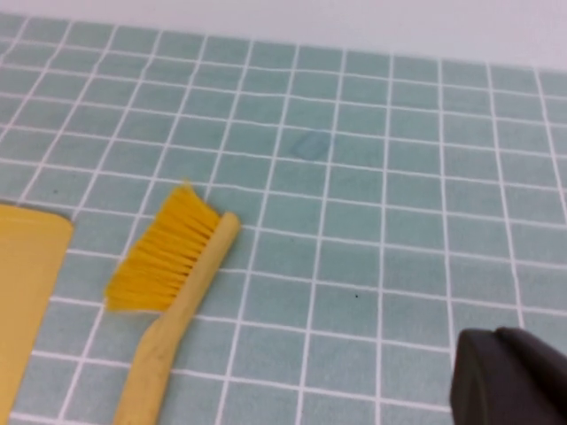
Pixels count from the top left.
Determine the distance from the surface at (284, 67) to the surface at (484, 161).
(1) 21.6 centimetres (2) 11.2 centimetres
(1) 21.6 centimetres

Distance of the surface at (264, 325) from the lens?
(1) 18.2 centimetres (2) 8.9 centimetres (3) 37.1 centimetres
(3) 37.1 centimetres

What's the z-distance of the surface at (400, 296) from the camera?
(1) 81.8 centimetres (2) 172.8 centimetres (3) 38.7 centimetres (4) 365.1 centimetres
(3) 38.7 centimetres

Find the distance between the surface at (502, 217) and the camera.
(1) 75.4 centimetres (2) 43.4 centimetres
(2) 43.4 centimetres

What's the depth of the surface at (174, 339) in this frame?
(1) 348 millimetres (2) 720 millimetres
(1) 348 millimetres

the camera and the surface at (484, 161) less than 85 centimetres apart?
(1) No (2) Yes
(2) Yes

